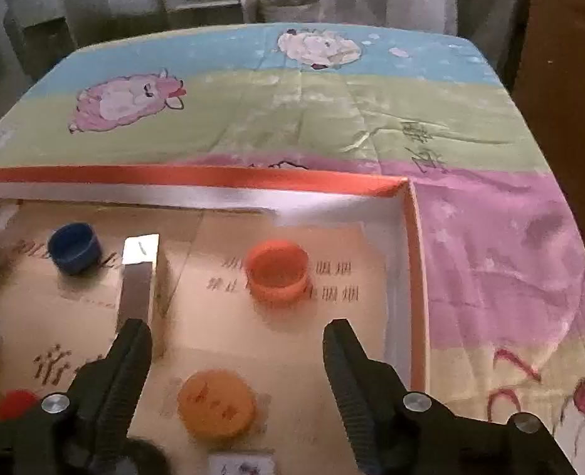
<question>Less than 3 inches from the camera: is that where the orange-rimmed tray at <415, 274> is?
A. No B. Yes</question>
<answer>A.</answer>
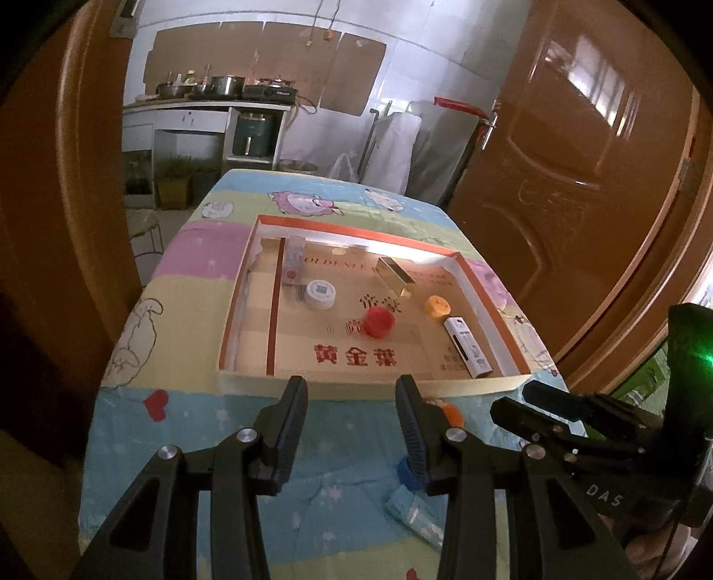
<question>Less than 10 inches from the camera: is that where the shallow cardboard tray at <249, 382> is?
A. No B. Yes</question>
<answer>B.</answer>
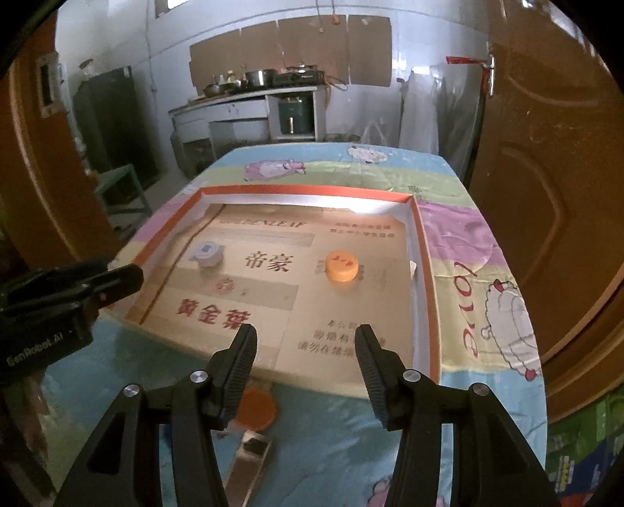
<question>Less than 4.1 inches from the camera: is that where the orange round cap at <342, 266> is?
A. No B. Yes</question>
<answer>A.</answer>
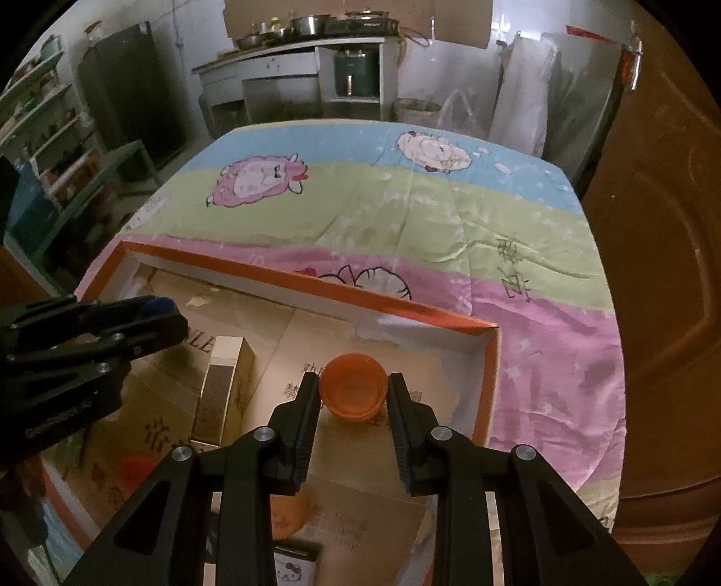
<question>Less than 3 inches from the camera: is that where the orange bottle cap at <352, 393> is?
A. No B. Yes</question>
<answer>A.</answer>
